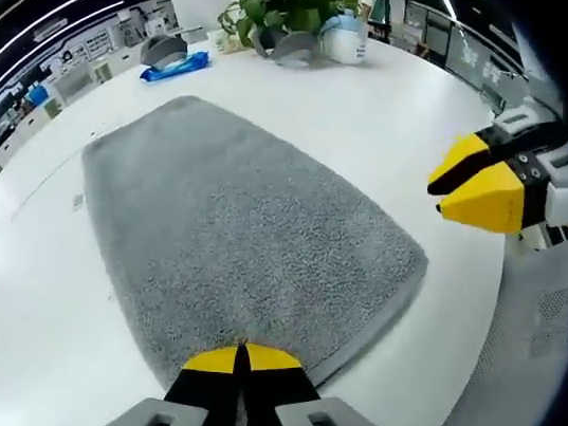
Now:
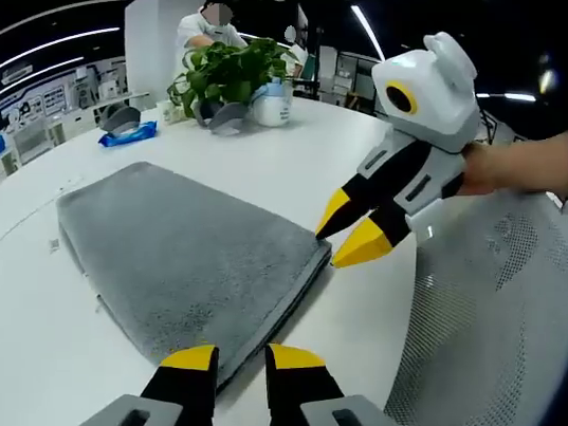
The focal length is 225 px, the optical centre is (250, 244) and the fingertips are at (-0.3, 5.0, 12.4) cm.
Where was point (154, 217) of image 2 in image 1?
[193, 173]
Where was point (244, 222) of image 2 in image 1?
[313, 191]
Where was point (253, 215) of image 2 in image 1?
[326, 183]
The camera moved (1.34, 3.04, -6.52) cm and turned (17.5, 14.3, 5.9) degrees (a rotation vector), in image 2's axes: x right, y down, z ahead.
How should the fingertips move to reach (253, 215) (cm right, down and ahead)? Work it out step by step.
In image 1: (326, 183)
Lens distortion: too large to triangulate
Estimated depth ≈ 24.3 cm
Right of the camera = (x - centre x) × depth / focal length = (253 - 250) × 24.3 / 225 = 0.3 cm
Down from the camera = (y - centre y) × depth / focal length = (215 - 244) × 24.3 / 225 = -3.1 cm
Offset = (right, down, depth) - fingertips = (0.3, -3.1, 24.3) - (-0.3, 5.0, 12.4) = (0.6, -8.1, 11.9) cm
Would closing now pinch that exact spot? no
